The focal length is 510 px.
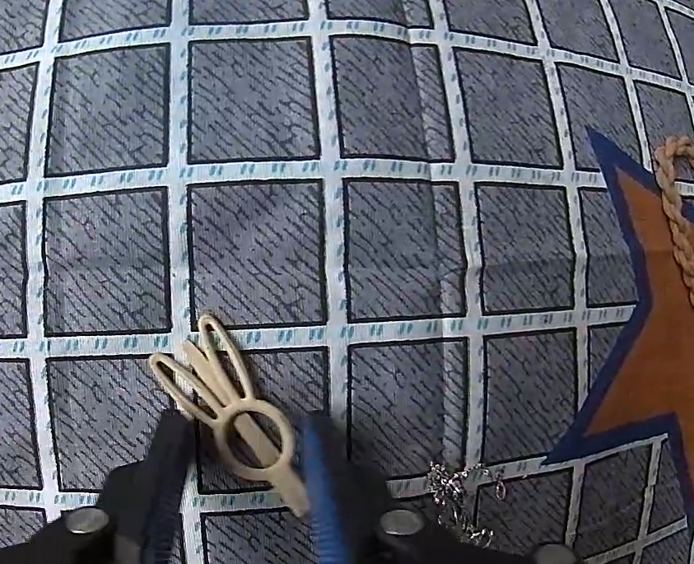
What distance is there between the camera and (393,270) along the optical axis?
5.34 inches

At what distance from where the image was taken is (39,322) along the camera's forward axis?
115 millimetres

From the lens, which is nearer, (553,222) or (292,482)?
(292,482)

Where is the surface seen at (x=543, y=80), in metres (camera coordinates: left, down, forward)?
(-0.068, -0.066, 0.151)

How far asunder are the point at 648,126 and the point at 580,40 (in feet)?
0.130

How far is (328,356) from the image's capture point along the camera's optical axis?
0.130 metres

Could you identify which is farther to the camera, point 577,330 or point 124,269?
point 577,330

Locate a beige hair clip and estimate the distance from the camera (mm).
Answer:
(231, 408), 122 mm

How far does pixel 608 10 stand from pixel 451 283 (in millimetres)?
135

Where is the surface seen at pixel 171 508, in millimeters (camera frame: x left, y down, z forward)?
(34, 46, 90)

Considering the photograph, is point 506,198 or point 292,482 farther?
point 506,198

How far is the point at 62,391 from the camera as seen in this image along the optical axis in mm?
115

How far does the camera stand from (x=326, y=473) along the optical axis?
0.315ft

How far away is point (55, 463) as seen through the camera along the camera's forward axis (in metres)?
0.114

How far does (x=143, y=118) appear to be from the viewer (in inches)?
4.88

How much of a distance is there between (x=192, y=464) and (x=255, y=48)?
116mm

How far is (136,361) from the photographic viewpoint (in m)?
0.120

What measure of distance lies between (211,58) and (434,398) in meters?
0.112
